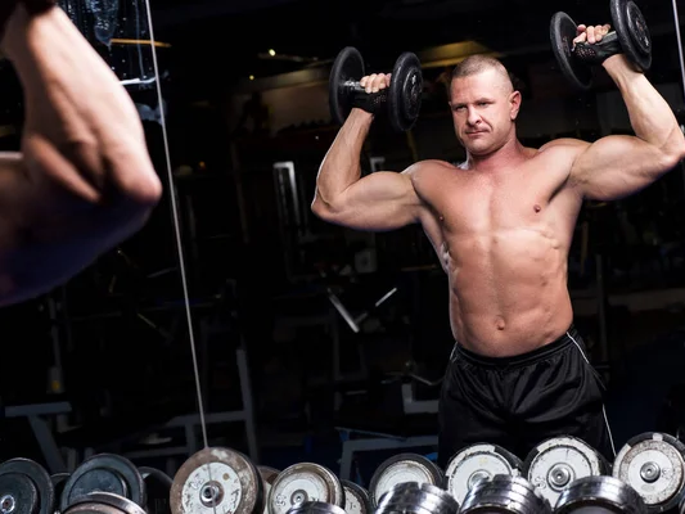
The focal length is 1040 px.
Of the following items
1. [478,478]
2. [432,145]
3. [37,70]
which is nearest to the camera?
[37,70]

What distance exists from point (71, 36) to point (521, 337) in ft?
7.20

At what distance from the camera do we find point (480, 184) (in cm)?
269

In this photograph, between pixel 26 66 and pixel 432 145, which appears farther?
pixel 432 145

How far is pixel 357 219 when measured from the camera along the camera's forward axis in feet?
9.29

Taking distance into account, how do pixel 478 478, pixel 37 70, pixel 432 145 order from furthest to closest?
1. pixel 432 145
2. pixel 478 478
3. pixel 37 70

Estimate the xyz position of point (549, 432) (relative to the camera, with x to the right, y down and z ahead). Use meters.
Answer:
(0.51, 0.44, 2.59)

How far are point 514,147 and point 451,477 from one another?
86cm

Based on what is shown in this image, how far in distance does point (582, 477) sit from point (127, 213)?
6.44 feet

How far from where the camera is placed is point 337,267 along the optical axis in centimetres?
345

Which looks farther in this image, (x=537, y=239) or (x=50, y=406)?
(x=50, y=406)

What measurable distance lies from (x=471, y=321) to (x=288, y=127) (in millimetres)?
1132

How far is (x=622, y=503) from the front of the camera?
2.08 metres

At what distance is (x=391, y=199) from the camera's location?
2.80m

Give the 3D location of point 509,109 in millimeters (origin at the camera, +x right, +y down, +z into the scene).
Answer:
(432, -381, 2695)

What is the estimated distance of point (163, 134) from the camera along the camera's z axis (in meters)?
3.31

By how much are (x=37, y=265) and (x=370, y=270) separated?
2.92m

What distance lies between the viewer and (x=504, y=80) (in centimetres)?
268

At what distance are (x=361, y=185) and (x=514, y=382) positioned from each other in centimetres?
67

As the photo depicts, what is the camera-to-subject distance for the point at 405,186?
110 inches

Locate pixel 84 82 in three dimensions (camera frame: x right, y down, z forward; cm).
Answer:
(-12, -8, 49)

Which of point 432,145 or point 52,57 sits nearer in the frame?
point 52,57
